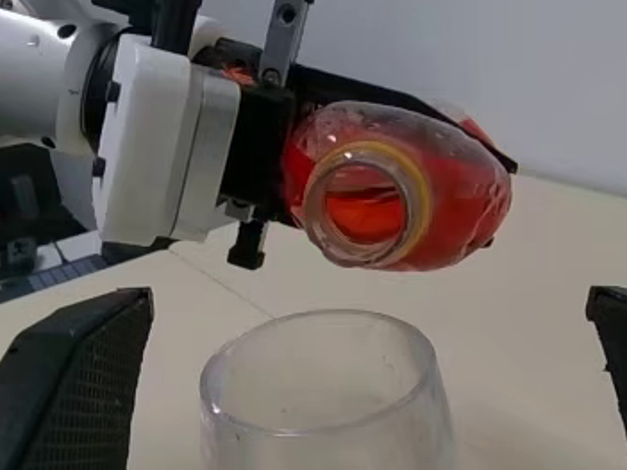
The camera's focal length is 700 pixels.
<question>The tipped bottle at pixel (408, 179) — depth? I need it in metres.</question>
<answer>Its depth is about 0.181m.</answer>
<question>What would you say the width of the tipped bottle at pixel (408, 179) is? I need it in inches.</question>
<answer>Something like 1.8in.</answer>
